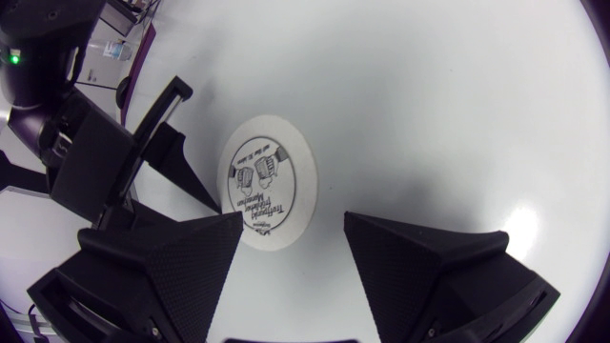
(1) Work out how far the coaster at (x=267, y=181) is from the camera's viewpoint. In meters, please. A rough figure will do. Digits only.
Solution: 0.16
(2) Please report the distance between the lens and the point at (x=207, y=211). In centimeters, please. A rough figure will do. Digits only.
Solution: 20
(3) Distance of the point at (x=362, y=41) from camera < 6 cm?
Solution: nope
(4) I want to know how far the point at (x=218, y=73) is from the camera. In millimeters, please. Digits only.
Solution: 204
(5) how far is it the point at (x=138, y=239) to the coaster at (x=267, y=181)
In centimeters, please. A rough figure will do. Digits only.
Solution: 11
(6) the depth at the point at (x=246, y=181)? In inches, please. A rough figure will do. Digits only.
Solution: 7
